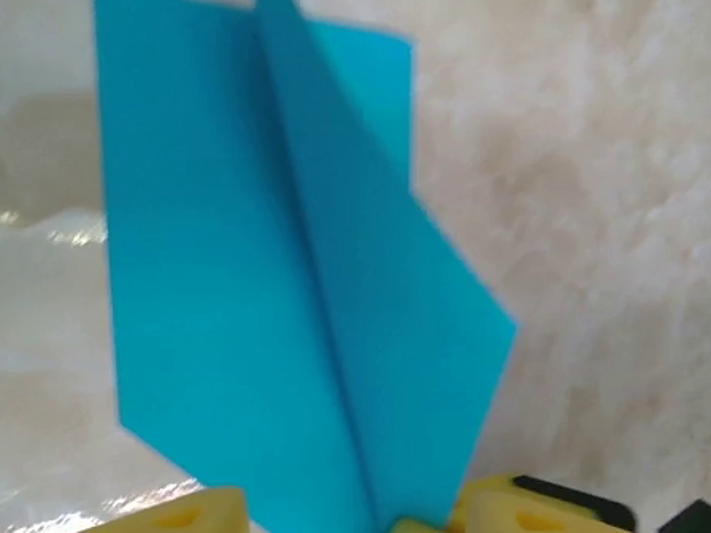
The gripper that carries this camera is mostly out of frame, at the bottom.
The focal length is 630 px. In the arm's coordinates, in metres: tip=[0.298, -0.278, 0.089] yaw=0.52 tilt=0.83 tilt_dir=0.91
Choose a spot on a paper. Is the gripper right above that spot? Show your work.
Paper: at (311, 341)
Spot straight below the gripper: (139, 402)
Gap right in the picture: about 0.050 m
Gap up in the picture: about 0.006 m
Picture right, in the arm's axes = (cos(yaw), sin(yaw)) = (cos(0.52), sin(0.52)) = (0.868, 0.497)
Picture up, in the arm's axes = (-sin(yaw), cos(yaw)) = (-0.497, 0.868)
Move = gap right * picture right + gap up * picture up = 0.050 * (0.868, 0.497) + 0.006 * (-0.497, 0.868) = (0.040, 0.030) m
Target = tip + move = (0.298, -0.278) + (0.040, 0.030) = (0.338, -0.248) m
Distance to move = sqrt(0.040^2 + 0.030^2) = 0.050 m
Lined up (within 0.02 m)? 0.050 >= 0.02, so no
